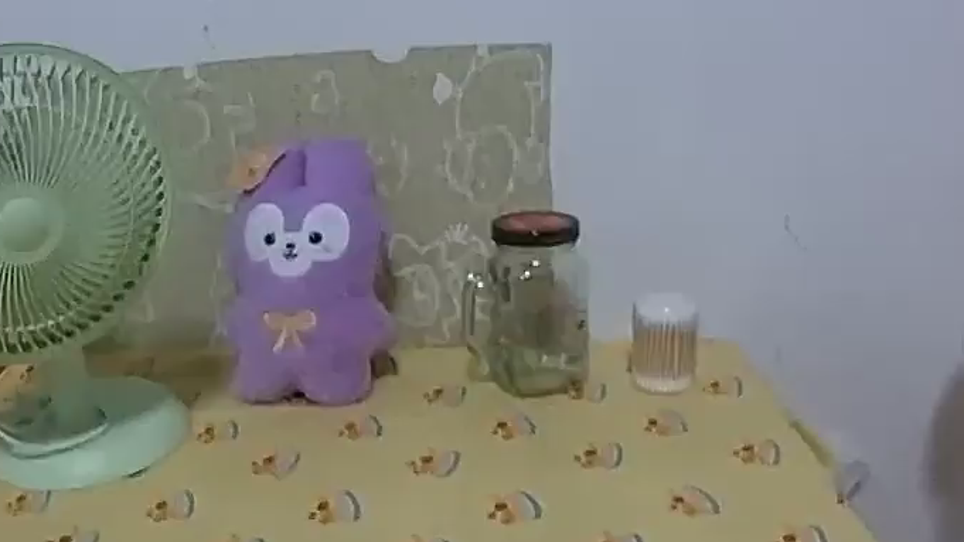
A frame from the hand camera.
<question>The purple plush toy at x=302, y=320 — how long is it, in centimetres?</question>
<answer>Around 22.2 cm long.</answer>
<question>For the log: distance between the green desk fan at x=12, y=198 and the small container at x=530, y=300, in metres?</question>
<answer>I get 0.398 m.</answer>
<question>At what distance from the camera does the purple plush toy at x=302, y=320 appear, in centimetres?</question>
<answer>Looks like 69.7 cm.</answer>
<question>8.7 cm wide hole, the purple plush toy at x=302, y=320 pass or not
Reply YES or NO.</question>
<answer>NO.</answer>
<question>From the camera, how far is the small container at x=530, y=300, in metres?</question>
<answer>0.695 m, roughly.</answer>
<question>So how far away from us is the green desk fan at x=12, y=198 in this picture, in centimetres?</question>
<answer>The camera is 48.4 cm from the green desk fan at x=12, y=198.</answer>
